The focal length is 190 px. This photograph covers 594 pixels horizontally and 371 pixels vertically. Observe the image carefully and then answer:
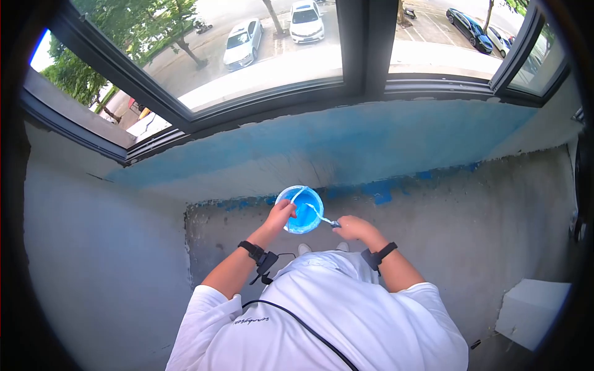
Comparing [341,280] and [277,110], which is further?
[277,110]

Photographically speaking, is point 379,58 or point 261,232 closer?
point 379,58

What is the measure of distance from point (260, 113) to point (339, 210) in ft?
3.602

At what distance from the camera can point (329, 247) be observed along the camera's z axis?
140.0cm

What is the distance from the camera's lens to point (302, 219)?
0.748 metres

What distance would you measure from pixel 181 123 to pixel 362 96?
0.610 metres

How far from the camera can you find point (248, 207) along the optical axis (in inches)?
64.87

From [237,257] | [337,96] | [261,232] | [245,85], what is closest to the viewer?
[237,257]

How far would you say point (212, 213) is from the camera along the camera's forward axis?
167.9cm

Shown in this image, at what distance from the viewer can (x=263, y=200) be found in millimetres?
1617

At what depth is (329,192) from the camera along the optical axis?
60.31 inches

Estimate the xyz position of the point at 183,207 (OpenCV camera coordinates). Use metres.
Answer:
(-1.161, 0.315, 1.634)

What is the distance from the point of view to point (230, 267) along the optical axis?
0.374 metres

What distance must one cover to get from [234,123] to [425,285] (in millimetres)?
721

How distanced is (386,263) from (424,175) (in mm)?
1293

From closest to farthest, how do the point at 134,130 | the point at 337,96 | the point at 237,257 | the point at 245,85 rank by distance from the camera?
the point at 237,257 < the point at 337,96 < the point at 245,85 < the point at 134,130

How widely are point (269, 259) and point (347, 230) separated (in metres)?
0.230

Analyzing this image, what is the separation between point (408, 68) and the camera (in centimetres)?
52.8

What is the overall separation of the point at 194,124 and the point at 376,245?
0.685 metres

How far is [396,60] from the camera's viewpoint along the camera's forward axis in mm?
589

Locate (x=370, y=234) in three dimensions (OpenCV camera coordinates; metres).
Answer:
(0.189, 0.154, 0.468)

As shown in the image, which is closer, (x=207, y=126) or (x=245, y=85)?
(x=207, y=126)

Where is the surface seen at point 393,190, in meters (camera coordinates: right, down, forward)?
(0.759, 0.116, 1.417)
